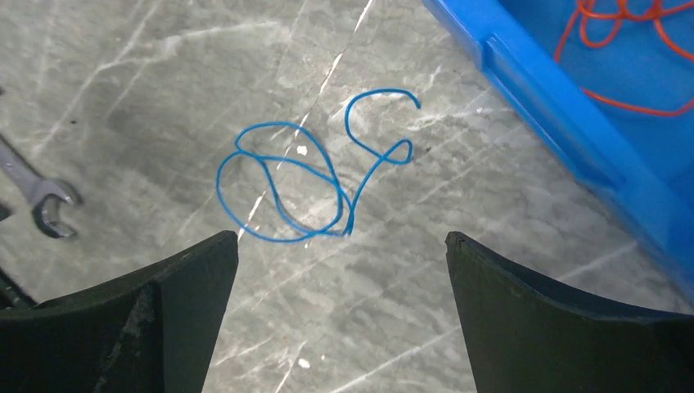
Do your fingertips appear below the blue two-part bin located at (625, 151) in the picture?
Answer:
Yes.
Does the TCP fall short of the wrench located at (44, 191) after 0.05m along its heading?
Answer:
Yes.
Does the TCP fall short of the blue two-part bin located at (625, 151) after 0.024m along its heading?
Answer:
No.
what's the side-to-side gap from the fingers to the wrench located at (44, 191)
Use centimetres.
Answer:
left 25
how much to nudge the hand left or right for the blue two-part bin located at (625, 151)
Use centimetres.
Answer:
right 10
